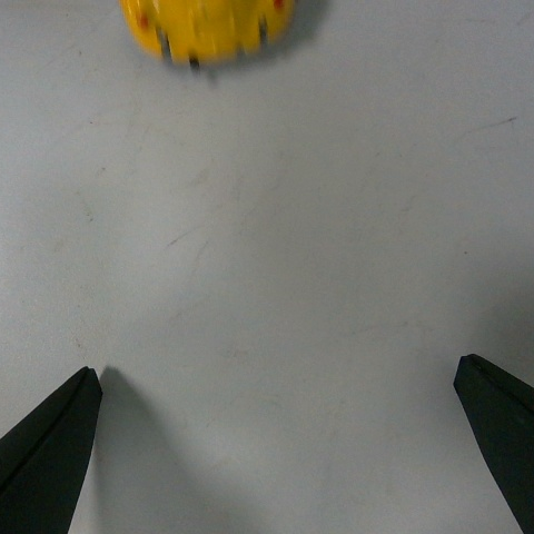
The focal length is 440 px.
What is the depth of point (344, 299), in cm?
11.3
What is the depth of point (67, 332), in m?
0.11
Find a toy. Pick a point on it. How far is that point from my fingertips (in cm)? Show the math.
Where the fingertips would meet: at (257, 371), depth ~ 10.0 cm
Toy: at (206, 27), depth ~ 10.7 cm
Ahead = object depth - fingertip depth = 10.7 - 10.0 = 0.7 cm
Right of the fingertips ~ -1.2 cm
Down from the fingertips ~ -8.2 cm
Distance = sqrt(ahead**2 + right**2 + down**2) = sqrt(0.7**2 + (-1.2)**2 + (-8.2)**2) = 8.3 cm
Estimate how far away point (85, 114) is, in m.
0.12
